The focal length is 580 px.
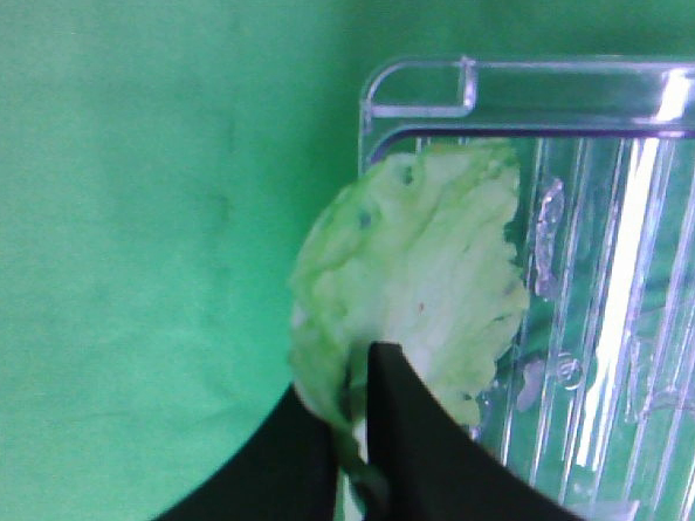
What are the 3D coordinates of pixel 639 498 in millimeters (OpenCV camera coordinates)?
(102, 83, 207)

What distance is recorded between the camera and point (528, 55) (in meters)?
0.150

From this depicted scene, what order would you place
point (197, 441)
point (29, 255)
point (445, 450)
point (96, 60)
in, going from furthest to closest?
point (197, 441), point (29, 255), point (96, 60), point (445, 450)

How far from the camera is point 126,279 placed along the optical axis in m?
0.173

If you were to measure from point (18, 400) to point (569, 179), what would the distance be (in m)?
0.183

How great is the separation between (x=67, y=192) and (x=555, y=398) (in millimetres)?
161

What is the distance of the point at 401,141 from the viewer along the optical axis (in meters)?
0.157

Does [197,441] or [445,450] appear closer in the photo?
[445,450]

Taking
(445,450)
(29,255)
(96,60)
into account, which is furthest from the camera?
(29,255)

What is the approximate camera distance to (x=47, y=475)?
0.201 metres

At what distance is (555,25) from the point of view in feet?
0.481

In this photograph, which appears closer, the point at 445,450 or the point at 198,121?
the point at 445,450

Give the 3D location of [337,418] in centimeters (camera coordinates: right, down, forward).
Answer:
(-0.2, 2.6, 9.8)

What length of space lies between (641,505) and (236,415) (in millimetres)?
145

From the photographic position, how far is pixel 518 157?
15.9cm

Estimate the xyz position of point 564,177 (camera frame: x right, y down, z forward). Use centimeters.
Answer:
(6.1, -2.3, 16.2)

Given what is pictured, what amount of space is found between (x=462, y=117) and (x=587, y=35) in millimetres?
37

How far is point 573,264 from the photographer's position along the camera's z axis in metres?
0.172

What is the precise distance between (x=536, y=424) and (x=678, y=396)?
4.6 cm

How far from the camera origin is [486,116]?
0.155 metres

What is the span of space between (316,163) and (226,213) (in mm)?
30

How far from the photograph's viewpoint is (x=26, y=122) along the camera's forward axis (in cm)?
15.4

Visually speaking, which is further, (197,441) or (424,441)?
(197,441)
